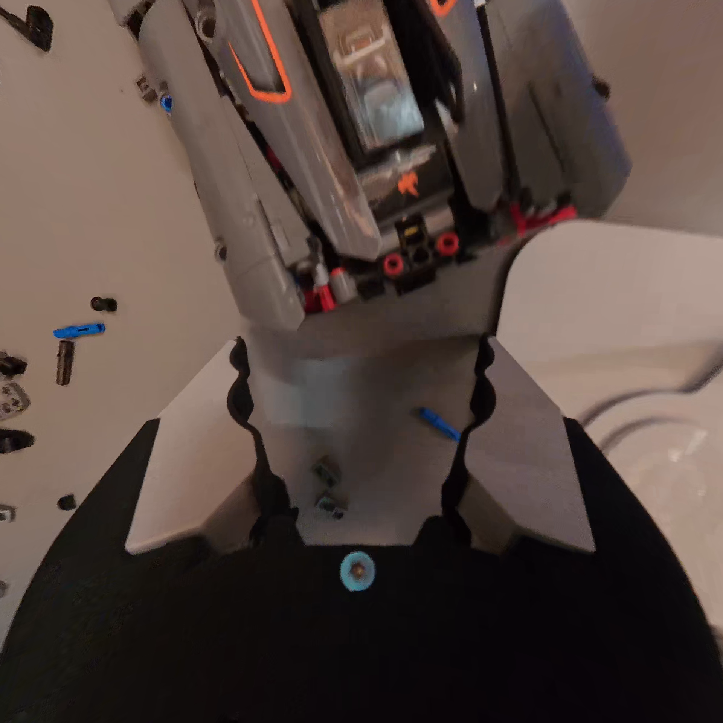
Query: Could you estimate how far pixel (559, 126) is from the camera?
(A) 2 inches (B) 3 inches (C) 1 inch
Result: B
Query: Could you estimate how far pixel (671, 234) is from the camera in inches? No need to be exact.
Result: 5 inches.
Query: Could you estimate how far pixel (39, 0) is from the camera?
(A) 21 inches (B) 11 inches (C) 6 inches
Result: C
